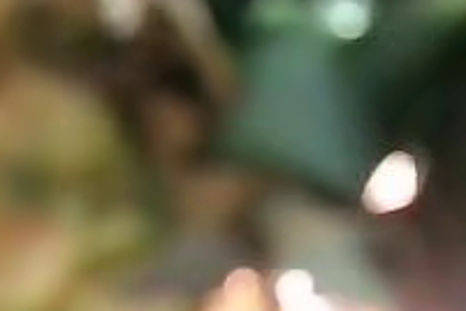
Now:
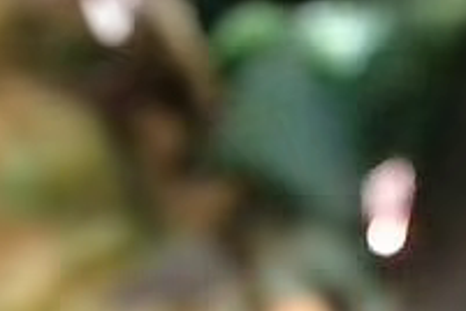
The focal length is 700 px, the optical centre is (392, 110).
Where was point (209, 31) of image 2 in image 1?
moved
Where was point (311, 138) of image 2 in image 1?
moved
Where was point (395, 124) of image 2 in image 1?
on the gripper
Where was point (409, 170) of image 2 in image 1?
on the gripper
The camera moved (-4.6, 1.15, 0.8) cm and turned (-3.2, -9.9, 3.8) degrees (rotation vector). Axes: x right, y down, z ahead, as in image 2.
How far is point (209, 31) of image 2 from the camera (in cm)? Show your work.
Match in image 1: it moved, so can't triangulate
Depth ~ 10.8 cm
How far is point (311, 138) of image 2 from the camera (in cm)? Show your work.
Match in image 1: it moved, so can't triangulate
Depth ~ 10.6 cm
